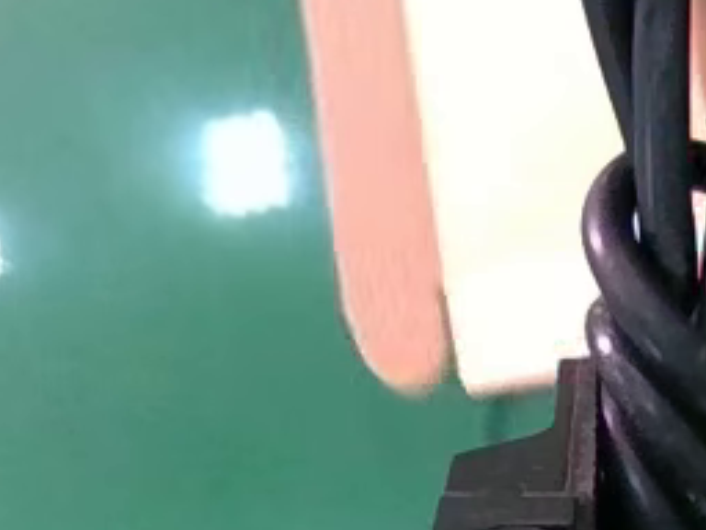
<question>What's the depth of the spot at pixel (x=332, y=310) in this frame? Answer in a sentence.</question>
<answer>In camera coordinates, the spot at pixel (x=332, y=310) has a depth of 56.4 cm.</answer>
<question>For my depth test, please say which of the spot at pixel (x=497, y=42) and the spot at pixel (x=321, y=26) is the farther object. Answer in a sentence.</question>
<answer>In terms of distance to the camera, between the spot at pixel (x=497, y=42) and the spot at pixel (x=321, y=26) the larger belongs to the spot at pixel (x=321, y=26).</answer>
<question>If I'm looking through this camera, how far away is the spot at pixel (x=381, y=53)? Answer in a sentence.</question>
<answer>The estimated depth of the spot at pixel (x=381, y=53) from the camera is 54.8 cm.</answer>
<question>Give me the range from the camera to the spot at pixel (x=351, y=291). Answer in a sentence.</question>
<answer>The camera sees the spot at pixel (x=351, y=291) at a depth of 54.8 cm.</answer>
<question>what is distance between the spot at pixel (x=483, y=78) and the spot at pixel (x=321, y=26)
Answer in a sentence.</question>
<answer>Measured in 3D, the distance from the spot at pixel (x=483, y=78) to the spot at pixel (x=321, y=26) is 10.0 cm.</answer>
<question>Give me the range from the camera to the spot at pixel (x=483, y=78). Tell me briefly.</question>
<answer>The depth of the spot at pixel (x=483, y=78) is 50.0 cm.</answer>
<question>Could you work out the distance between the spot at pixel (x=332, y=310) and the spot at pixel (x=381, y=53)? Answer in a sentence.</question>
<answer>Measured in 3D, the distance from the spot at pixel (x=332, y=310) to the spot at pixel (x=381, y=53) is 11.6 cm.</answer>
